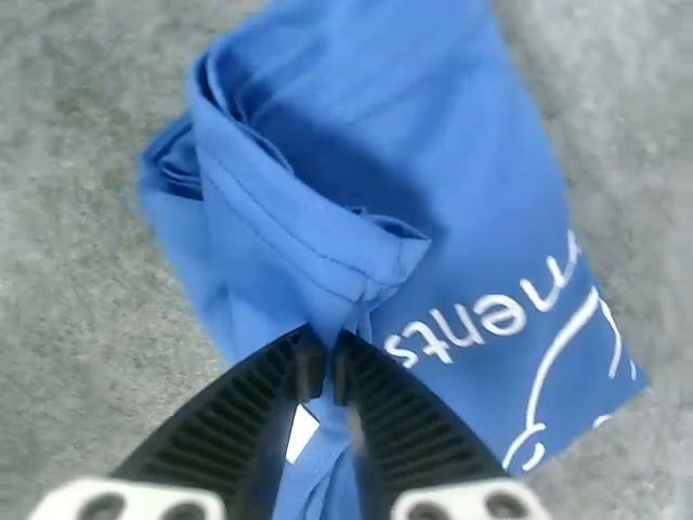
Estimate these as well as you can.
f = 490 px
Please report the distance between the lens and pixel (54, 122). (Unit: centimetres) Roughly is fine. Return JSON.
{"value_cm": 15}
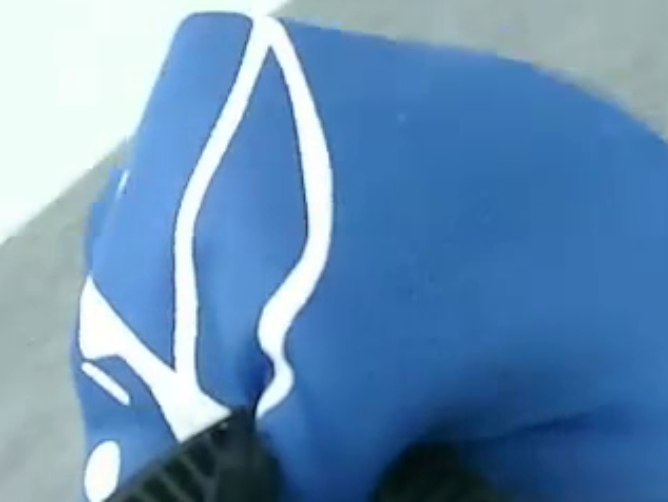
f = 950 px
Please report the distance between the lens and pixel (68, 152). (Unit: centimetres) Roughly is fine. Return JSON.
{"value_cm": 44}
